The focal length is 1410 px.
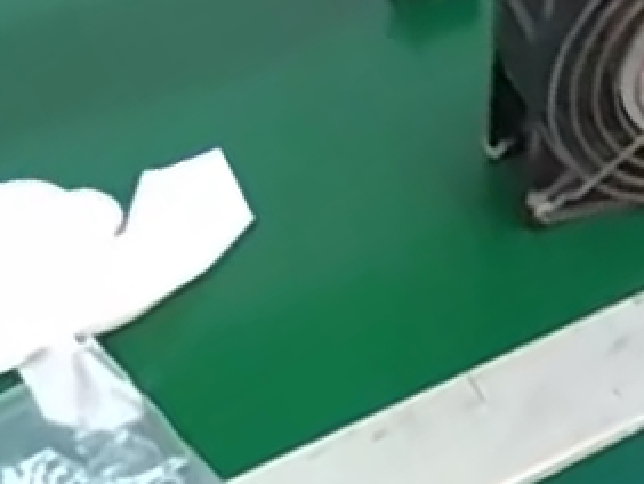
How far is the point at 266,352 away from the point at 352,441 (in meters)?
0.675

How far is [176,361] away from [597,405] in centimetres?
68.9

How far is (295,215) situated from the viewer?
1.035m

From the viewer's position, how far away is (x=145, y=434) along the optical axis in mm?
364

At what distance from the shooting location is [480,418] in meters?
0.393

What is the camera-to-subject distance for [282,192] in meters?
1.034

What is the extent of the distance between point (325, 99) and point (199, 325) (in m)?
0.193

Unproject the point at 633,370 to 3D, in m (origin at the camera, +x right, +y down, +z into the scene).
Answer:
(0.090, 0.037, 0.403)

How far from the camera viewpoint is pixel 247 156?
103.5 centimetres

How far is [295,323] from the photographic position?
1.054 metres

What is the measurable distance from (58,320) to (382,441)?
0.107m

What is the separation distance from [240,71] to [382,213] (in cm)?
14.5

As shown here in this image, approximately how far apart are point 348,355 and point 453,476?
2.233 feet

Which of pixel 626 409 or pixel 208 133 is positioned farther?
pixel 208 133

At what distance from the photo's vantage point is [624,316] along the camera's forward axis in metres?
0.417

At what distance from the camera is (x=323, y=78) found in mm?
1013

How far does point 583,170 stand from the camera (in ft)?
1.453

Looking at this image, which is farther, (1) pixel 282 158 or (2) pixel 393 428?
(1) pixel 282 158

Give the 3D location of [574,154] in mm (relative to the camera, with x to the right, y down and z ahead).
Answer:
(79, -28, 439)

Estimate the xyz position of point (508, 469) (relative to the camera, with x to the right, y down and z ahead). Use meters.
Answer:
(0.051, 0.062, 0.382)

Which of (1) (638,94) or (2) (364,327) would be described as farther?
(2) (364,327)
